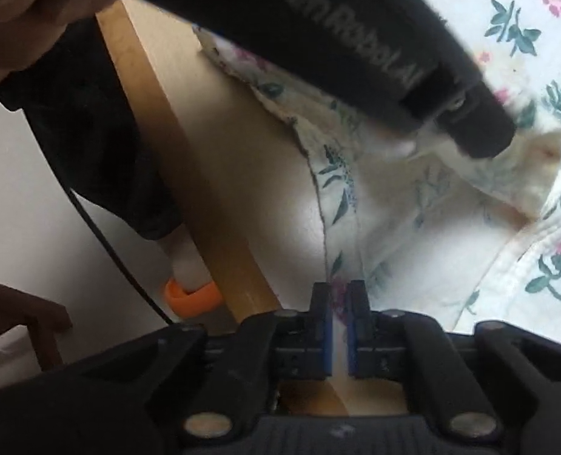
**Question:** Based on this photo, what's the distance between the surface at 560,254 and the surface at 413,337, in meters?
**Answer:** approx. 0.118 meters

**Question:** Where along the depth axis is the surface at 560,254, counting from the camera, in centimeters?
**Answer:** approx. 16.5 centimeters

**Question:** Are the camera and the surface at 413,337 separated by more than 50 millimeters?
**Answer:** yep

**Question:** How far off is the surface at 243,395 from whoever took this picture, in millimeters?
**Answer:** approx. 67 millimeters

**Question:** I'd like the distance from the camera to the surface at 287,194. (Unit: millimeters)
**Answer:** approx. 185 millimeters

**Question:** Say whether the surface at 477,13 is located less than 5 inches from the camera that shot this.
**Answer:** nope

